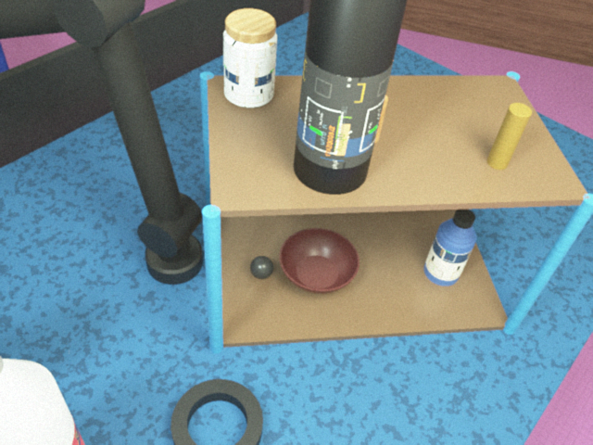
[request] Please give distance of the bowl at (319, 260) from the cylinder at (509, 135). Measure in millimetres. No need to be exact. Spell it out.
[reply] Three hundred seventy-seven millimetres
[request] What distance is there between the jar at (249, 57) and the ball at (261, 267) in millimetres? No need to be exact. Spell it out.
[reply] Three hundred twenty-seven millimetres
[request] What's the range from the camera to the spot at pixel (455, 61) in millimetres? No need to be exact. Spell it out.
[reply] Two thousand six hundred twenty-six millimetres
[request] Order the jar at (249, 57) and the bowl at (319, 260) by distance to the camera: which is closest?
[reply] The jar
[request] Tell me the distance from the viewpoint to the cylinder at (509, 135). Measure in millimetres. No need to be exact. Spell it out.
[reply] Six hundred eighty-two millimetres
